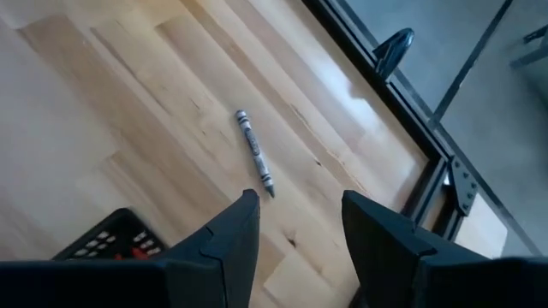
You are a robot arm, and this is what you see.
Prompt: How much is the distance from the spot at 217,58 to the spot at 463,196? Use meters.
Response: around 0.357 m

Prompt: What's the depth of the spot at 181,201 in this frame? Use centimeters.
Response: around 23.6 cm

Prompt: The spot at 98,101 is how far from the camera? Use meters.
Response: around 0.226 m

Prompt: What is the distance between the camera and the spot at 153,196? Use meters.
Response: around 0.228 m

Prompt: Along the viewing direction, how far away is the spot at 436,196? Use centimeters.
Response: around 35.3 cm

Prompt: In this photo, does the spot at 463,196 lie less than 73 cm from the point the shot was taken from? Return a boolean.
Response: true

